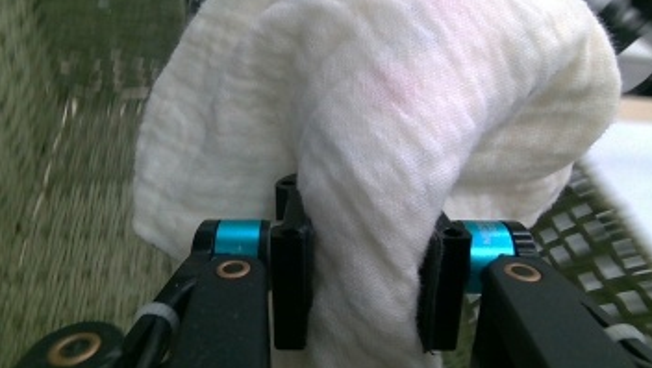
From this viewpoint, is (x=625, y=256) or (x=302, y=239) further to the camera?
(x=625, y=256)

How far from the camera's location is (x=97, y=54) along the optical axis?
267 millimetres

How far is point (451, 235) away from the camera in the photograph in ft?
0.256

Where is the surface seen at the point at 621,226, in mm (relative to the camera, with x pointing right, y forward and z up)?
(115, 159, -17)

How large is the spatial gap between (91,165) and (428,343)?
0.816 feet

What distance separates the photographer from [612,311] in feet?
0.522

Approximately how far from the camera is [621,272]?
0.157m

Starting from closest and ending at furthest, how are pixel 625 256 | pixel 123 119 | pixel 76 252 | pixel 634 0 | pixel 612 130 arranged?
pixel 625 256
pixel 76 252
pixel 123 119
pixel 612 130
pixel 634 0

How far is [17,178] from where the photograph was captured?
0.671 feet

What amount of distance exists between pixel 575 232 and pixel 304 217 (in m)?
0.147

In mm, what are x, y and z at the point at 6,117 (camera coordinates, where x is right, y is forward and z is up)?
(-154, 189, 32)

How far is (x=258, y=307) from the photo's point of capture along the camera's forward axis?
62 millimetres

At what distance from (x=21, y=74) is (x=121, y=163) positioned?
2.93 inches

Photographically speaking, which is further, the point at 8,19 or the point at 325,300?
the point at 8,19

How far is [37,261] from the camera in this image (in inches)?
8.22

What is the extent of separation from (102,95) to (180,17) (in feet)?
0.286

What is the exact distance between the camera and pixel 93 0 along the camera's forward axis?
240 mm
